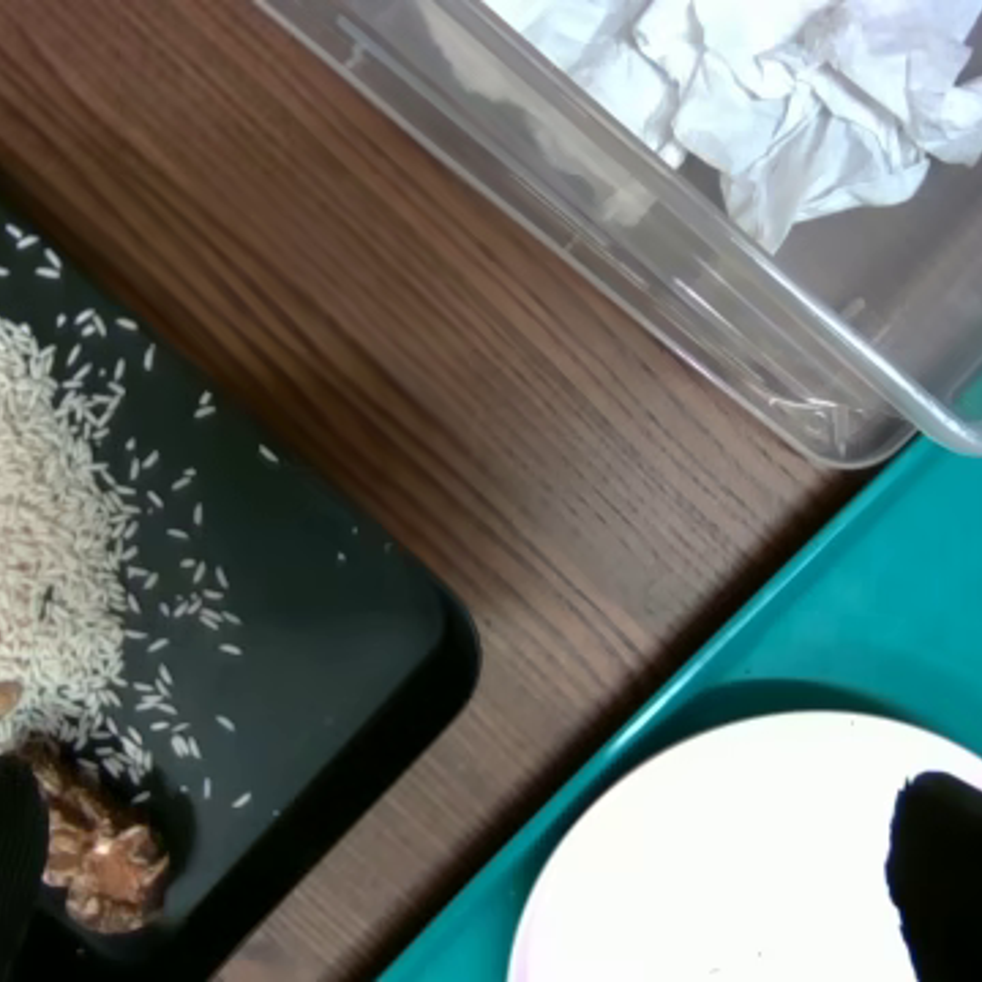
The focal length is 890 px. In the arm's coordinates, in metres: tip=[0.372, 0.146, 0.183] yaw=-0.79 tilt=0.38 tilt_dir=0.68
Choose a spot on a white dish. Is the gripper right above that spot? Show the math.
White dish: at (716, 874)
Spot straight below the gripper: (445, 552)
Gap right in the image ~ 0.090 m
Gap up in the image ~ -0.106 m
Image right, in the arm's axes = (cos(yaw), sin(yaw)) = (cos(-0.79), sin(-0.79)) = (0.704, -0.710)
Image up, in the arm's axes = (-sin(yaw), cos(yaw)) = (0.710, 0.704)
Move = gap right * image right + gap up * image up = 0.090 * (0.704, -0.710) + (-0.106) * (0.710, 0.704) = (-0.012, -0.139) m
Goal = tip + move = (0.372, 0.146) + (-0.012, -0.139) = (0.360, 0.007) m
Length of the move = sqrt((-0.012)**2 + (-0.139)**2) = 0.140 m
Lined up (within 0.02 m)? 0.140 >= 0.02, so no
